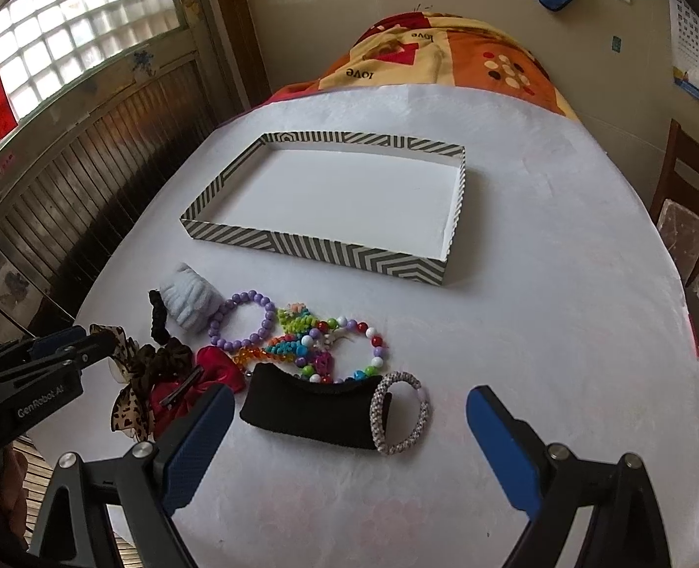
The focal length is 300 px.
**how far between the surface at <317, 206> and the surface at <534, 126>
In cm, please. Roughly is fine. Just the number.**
40

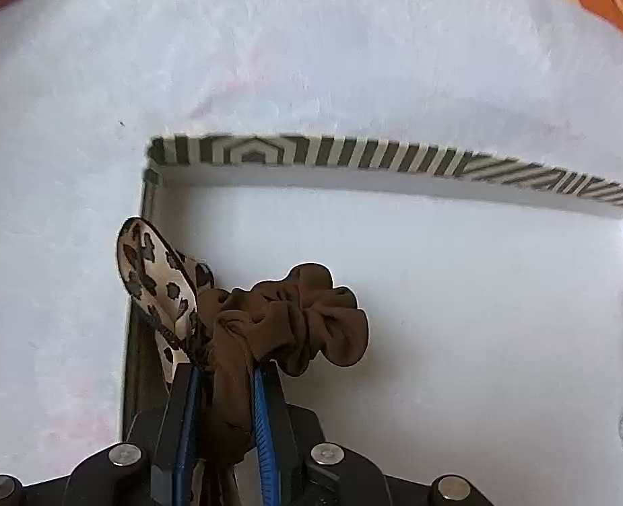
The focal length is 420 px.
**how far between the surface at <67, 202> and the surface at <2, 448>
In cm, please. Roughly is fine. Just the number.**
12

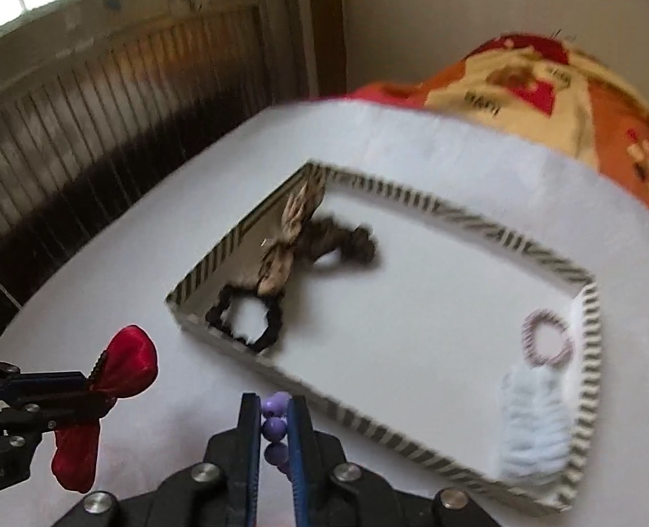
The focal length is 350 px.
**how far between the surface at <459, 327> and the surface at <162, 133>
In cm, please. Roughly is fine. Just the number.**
51

